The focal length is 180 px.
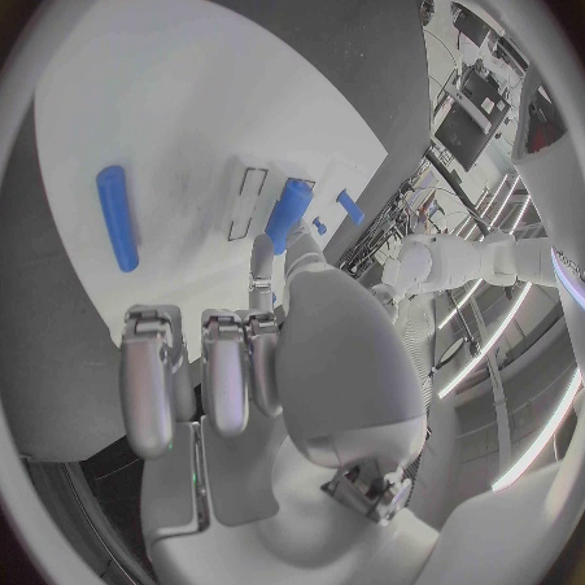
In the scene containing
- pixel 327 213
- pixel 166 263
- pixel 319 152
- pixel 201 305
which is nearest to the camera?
pixel 166 263

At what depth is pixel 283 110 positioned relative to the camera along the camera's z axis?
94 millimetres

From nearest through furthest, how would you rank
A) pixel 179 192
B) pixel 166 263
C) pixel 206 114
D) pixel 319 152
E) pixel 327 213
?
pixel 206 114, pixel 179 192, pixel 166 263, pixel 319 152, pixel 327 213

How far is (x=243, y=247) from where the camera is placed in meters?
0.179

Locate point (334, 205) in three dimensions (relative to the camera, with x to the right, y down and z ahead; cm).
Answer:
(6.3, -10.6, 24.9)

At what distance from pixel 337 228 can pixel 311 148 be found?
0.244m

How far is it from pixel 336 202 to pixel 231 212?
17.9 centimetres

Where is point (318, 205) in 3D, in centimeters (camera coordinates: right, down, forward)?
(3.4, -9.0, 21.6)

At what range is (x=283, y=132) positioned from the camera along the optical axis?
10.8 cm

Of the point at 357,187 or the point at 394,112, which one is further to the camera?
the point at 357,187

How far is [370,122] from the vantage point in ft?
0.525

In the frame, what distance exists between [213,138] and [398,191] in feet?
2.171

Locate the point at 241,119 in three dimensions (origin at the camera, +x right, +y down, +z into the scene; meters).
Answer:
(-0.030, -0.083, 0.083)

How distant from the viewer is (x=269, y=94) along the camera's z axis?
3.13 inches

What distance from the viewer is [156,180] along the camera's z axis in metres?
0.072

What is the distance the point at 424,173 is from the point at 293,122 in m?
0.837

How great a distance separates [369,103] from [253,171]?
14.9 cm

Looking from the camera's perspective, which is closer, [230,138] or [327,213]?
[230,138]

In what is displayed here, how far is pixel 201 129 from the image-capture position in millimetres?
71

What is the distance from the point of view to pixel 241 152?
0.327 ft

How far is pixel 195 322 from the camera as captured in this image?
212 millimetres

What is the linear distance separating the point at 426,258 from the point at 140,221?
43.2cm
